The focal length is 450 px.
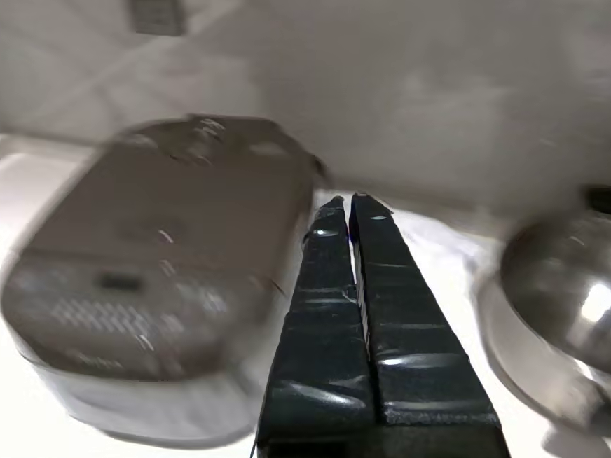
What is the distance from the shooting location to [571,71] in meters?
0.55

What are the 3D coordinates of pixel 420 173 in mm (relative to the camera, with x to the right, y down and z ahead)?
(179, -87, 699)

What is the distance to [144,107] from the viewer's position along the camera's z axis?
0.80 m

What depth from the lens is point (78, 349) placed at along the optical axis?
1.104 ft

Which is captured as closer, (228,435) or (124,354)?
(124,354)

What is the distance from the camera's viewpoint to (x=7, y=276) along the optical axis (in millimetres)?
383

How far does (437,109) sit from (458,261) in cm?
21.5

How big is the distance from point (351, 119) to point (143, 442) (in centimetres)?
50.1

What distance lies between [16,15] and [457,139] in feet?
2.45

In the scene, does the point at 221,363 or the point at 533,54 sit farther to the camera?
the point at 533,54

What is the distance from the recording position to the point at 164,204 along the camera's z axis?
43.3cm

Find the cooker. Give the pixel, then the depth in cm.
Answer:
[162, 257], 38.4 cm

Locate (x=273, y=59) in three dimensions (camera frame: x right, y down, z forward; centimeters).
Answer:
(-4.7, -24.9, 66.6)

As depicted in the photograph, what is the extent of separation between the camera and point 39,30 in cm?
76.6

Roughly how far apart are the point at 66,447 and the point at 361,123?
1.800ft

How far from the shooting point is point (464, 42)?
56.6 centimetres

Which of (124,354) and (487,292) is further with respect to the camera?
(487,292)

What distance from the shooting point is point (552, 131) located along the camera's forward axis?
0.60 meters
